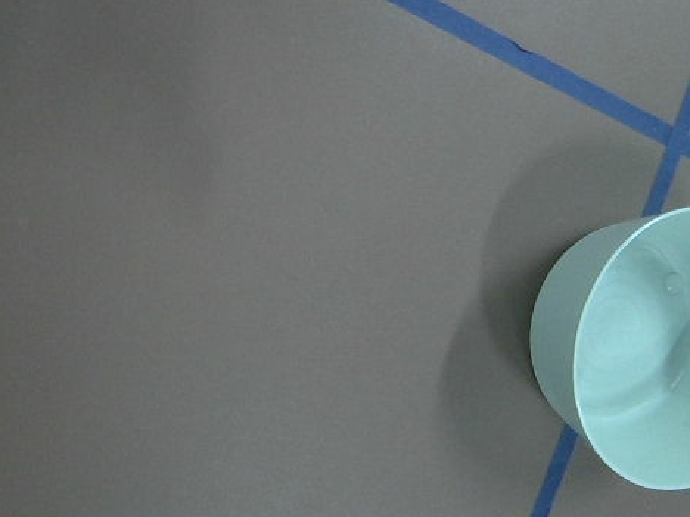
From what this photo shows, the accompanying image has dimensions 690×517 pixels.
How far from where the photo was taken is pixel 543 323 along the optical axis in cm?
30.2

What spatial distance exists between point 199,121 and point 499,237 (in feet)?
0.46

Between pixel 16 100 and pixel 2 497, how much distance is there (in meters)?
0.14

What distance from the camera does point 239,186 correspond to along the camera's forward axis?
26.4 centimetres

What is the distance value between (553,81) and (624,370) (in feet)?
0.46

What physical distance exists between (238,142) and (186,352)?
0.08 metres

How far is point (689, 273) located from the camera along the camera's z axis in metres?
0.33

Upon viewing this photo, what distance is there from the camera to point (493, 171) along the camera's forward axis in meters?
0.30

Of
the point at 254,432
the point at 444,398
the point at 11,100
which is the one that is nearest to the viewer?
the point at 11,100

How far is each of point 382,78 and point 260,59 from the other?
0.05 meters

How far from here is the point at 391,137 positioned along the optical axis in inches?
11.14

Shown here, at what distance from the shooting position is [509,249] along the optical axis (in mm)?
309

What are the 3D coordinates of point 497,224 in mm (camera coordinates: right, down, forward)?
(67, -15, 305)

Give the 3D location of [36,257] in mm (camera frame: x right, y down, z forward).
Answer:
(-112, 0, 241)

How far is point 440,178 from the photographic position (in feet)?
0.96

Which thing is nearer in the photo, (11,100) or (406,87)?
(11,100)

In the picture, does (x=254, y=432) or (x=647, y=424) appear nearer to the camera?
(x=254, y=432)

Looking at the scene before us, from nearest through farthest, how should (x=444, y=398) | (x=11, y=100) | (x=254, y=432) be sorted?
(x=11, y=100) → (x=254, y=432) → (x=444, y=398)

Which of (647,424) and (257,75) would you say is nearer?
(257,75)

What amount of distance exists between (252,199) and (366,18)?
8.6 cm

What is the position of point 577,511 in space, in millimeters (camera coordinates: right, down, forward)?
(111, 122, 339)

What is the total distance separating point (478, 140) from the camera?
297 millimetres

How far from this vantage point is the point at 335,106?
273 mm
